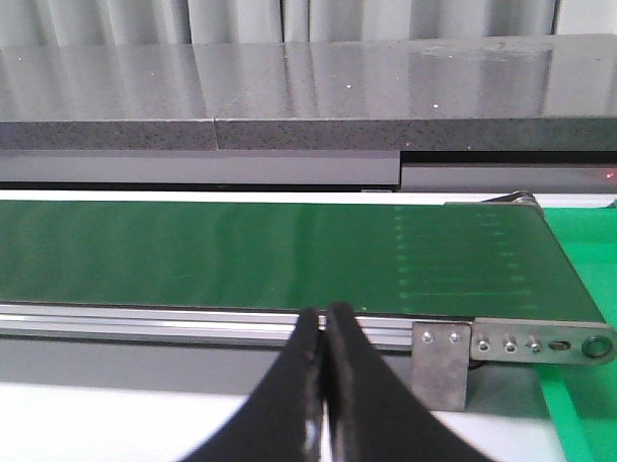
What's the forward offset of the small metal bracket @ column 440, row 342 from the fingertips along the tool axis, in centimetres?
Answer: 14.7
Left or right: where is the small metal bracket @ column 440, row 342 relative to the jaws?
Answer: right
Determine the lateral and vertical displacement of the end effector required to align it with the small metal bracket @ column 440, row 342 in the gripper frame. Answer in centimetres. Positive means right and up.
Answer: (6.7, -10.6)
